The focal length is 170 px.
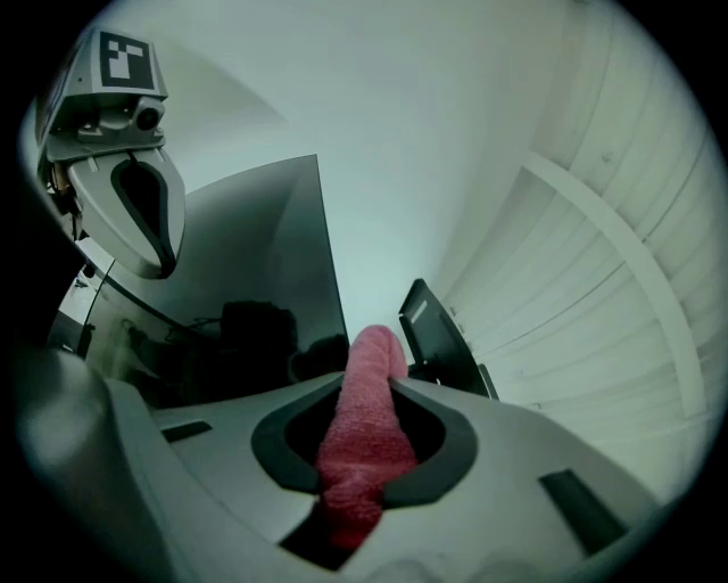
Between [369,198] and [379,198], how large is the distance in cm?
4.6

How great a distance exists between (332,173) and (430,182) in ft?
1.394

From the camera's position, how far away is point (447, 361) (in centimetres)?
18.4

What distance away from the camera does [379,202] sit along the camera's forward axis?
715 mm

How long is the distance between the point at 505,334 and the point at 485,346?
30.3cm

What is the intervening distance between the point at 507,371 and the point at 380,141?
174.8 cm

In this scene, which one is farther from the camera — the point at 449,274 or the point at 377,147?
the point at 449,274

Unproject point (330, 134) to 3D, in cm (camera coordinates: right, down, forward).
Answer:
(-11.8, -51.2, 45.1)

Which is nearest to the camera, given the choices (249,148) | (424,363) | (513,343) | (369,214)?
(424,363)

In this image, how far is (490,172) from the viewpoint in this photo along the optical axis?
2.101ft

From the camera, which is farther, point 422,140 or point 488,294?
point 488,294

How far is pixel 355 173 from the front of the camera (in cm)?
58.5

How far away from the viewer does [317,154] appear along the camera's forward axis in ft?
1.623

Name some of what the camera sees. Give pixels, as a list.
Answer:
- dark box (438, 337)
- pink cloth (362, 438)

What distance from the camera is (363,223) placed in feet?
2.618

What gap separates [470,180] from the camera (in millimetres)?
675

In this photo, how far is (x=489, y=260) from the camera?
1.196 meters

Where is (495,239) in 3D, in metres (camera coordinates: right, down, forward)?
(0.964, -0.372, 1.082)
